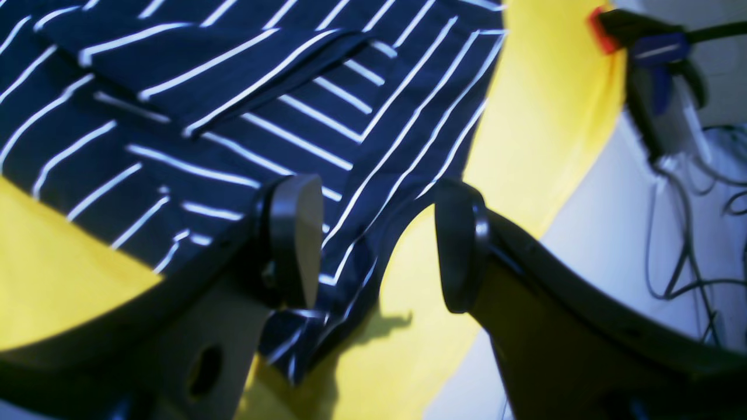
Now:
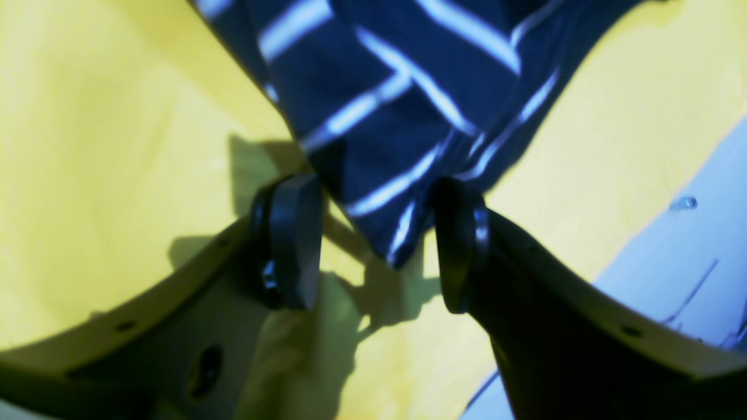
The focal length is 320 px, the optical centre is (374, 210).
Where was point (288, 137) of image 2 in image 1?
hidden
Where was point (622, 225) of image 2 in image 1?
[467, 331]
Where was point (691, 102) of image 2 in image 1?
hidden
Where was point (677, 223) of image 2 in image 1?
hidden
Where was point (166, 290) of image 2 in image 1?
on the gripper
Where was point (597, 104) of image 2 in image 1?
[408, 269]
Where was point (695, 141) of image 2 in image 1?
hidden
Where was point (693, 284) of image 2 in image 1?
hidden
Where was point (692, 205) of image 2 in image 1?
hidden
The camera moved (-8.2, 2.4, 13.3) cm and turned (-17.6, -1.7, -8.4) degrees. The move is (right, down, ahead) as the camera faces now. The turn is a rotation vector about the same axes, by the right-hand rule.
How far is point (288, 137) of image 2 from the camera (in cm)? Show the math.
Same point in image 1: hidden, so can't triangulate
Depth ≈ 12.8 cm
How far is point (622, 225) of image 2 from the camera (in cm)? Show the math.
Same point in image 1: (467, 331)
Lens distortion: small
Without the rotation = (467, 331) rotated by (17.6, 1.7, 8.4) degrees = (460, 240)
Shift in x = 460 - 622 = -162 px
Pixels from centre = 460 - 374 = 86 px
Depth = (focal length · move right - pixels from centre · move ahead) / shift = (320 · (-8.2) - 86 · 13.3) / (-162) = (-2624 - 1143.8) / (-162) = -3767.8 / (-162) = 23.3 cm
